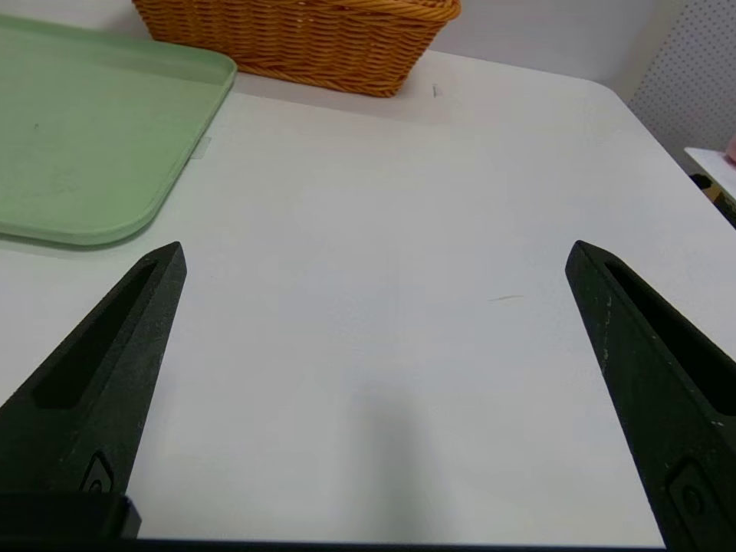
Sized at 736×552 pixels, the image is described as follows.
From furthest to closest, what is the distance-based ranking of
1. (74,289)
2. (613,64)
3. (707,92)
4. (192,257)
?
(707,92), (613,64), (192,257), (74,289)

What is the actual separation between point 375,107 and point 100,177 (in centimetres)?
24.6

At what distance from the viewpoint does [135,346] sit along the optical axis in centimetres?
9.1

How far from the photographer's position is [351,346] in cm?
23.1

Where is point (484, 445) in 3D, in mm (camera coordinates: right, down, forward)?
(47, 69, 206)

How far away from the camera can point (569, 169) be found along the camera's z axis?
0.43 m

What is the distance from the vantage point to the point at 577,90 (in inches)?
22.87

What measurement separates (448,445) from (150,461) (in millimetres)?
113

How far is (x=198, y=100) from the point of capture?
38.4cm

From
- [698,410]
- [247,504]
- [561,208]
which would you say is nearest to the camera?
[698,410]

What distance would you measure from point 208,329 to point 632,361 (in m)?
0.17

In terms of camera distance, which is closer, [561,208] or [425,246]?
[425,246]

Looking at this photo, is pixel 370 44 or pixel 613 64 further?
pixel 613 64

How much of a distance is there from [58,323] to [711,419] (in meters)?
0.23

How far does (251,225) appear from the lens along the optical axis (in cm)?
28.4

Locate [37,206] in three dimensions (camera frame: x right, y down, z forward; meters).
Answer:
(-0.179, -0.038, 0.256)

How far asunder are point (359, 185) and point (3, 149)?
8.79 inches

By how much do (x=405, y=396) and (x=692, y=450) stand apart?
0.460ft

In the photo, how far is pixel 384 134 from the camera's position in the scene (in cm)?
40.9

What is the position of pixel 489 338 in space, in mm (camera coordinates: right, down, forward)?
(60, 31, 255)

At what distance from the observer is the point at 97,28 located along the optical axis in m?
0.47

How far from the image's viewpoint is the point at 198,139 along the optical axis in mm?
337

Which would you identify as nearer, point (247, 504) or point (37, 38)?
point (247, 504)
